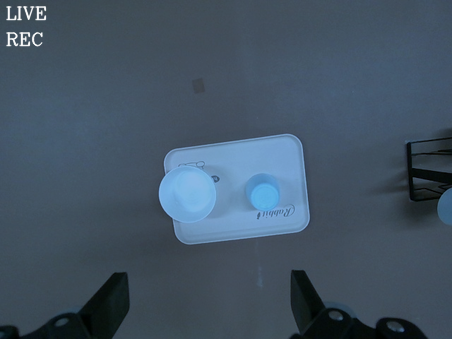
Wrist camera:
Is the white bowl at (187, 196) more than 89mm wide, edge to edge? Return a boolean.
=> true
